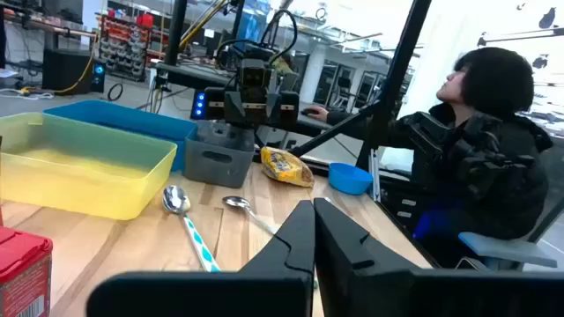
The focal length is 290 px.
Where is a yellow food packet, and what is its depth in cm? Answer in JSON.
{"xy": [285, 168], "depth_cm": 65.9}
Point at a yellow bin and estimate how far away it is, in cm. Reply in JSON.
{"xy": [55, 149], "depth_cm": 51.5}
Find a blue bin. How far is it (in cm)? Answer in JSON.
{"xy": [99, 113], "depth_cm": 67.8}
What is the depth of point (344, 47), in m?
3.87
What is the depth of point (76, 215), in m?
0.37
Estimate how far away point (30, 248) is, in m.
0.20
